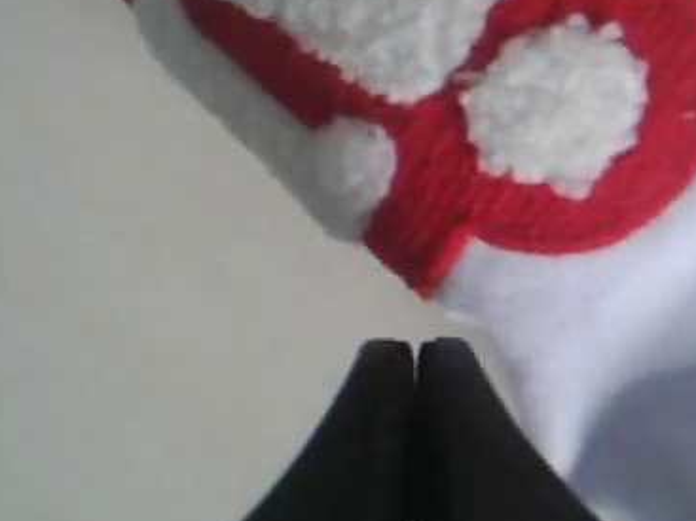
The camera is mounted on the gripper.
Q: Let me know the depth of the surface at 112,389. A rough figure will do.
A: 22 cm or so.
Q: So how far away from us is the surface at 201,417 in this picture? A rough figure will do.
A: Roughly 22 cm from the viewpoint.
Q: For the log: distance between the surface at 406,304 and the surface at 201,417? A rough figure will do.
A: approx 5 cm
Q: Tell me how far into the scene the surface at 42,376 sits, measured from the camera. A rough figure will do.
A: Estimated at 21 cm.
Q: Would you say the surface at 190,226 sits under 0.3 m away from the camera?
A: yes
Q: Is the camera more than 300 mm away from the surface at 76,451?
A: no
